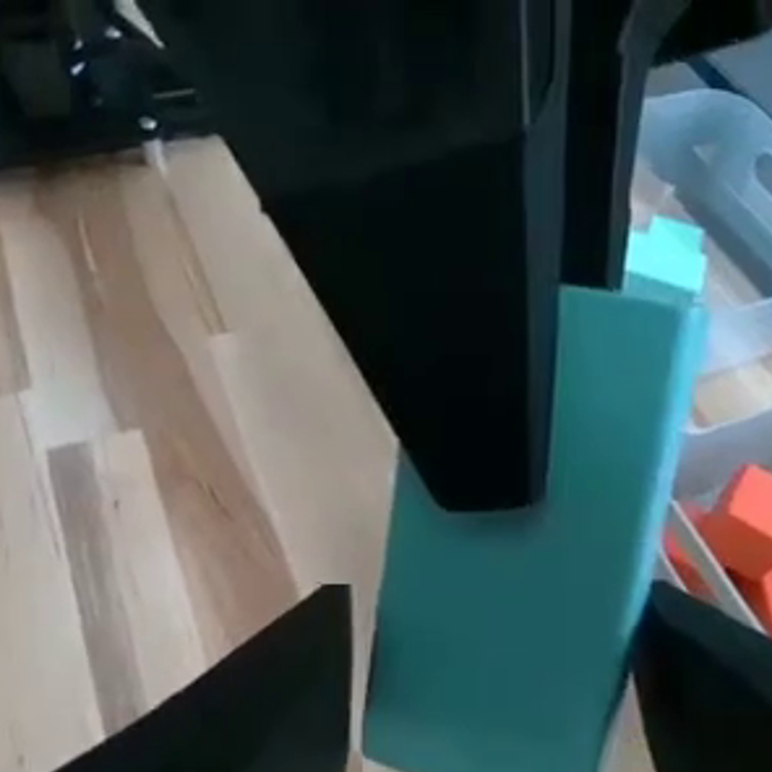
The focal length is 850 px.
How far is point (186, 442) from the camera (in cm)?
40.9
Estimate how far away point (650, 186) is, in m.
0.573
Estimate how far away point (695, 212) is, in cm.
55.3
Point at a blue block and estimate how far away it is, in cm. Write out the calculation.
Location: (512, 585)
Edge pixels: (393, 516), (650, 575)
Apparent span = sqrt((650 - 393)^2 + (575 - 516)^2) = 264 px
Physical span: about 3.0 cm
Distance from the camera = focal length * physical span / apparent span = 850 * 3.0 / 264 = 9.7 cm
